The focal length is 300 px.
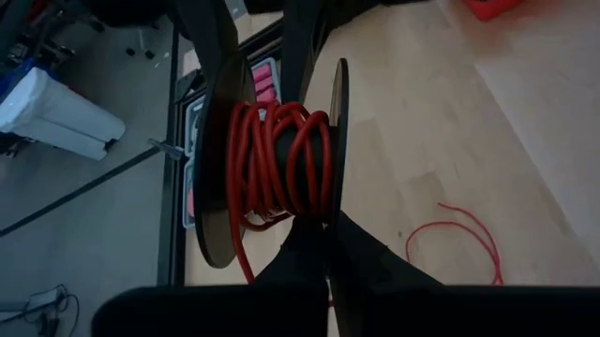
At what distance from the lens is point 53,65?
10.502 feet

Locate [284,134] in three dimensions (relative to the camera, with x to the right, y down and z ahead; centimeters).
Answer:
(-0.6, -1.2, 10.2)

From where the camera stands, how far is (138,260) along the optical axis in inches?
68.16

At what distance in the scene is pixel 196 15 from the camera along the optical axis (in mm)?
124

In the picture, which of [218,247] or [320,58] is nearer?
[218,247]

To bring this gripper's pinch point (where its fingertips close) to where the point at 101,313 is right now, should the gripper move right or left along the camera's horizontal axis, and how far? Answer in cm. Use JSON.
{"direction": "left", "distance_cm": 3.3}

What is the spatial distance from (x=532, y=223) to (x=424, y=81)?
0.675 feet

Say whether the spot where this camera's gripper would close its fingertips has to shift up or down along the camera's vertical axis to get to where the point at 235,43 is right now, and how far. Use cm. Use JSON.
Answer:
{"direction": "up", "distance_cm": 7.4}

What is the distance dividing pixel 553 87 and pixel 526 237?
0.163 metres

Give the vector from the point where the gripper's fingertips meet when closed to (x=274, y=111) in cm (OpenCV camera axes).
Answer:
(-1.9, -3.9, -0.7)

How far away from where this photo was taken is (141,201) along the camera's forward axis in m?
1.921

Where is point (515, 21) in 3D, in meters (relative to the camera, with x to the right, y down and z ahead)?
(0.256, -0.179, 0.360)

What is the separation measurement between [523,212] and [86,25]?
16.003 ft

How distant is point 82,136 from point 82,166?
456 mm

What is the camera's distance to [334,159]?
0.094m

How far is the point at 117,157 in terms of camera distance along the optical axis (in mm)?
2256

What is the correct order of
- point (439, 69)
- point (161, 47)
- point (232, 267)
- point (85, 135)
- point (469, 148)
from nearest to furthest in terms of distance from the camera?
point (469, 148)
point (439, 69)
point (232, 267)
point (85, 135)
point (161, 47)

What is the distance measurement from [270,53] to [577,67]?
16.61 inches

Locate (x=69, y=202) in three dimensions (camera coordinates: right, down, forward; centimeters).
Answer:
(-183.1, 24.9, 236.7)

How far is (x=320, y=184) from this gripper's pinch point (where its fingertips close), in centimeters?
2.0

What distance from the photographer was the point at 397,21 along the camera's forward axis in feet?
1.470

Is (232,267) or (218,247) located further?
(232,267)

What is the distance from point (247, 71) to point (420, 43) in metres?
0.369

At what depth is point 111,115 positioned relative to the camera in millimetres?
2304

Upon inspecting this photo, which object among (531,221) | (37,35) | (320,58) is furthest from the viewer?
(37,35)

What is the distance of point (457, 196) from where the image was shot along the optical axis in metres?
0.321

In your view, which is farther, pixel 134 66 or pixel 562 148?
pixel 134 66
